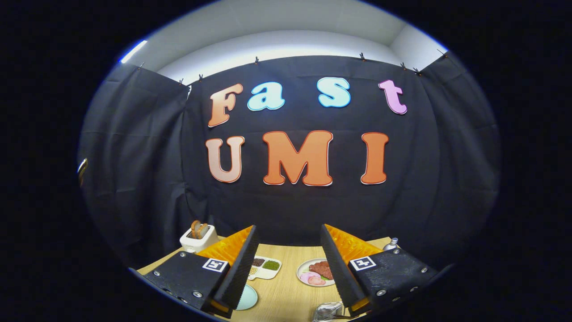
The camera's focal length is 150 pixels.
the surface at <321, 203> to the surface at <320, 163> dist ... 24.6 centimetres
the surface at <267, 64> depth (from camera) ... 78.3 centimetres
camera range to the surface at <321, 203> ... 76.5 centimetres
